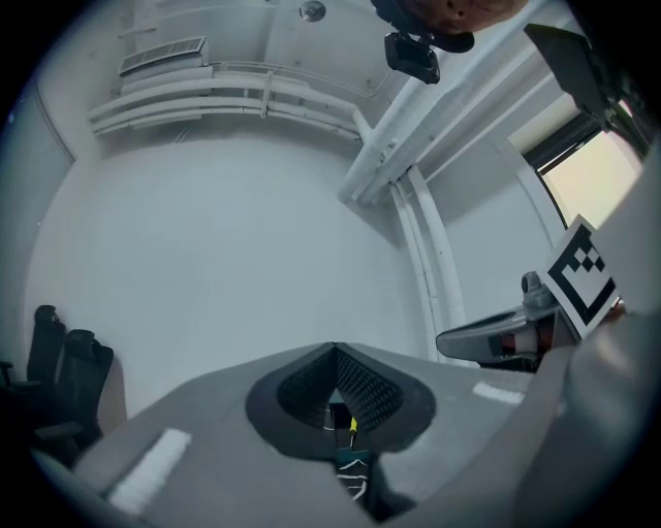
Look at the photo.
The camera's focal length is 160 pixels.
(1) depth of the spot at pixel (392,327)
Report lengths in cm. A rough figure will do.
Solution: It's roughly 104 centimeters from the lens.
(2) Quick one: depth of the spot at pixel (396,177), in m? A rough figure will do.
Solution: It's 0.96 meters away.
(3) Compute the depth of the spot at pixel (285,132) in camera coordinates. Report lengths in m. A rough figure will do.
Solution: It's about 1.23 meters away.
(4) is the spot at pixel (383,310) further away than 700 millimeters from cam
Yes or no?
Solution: Yes
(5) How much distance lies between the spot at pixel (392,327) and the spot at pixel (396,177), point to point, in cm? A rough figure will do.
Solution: 106 centimeters
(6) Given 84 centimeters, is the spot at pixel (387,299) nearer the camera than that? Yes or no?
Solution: No
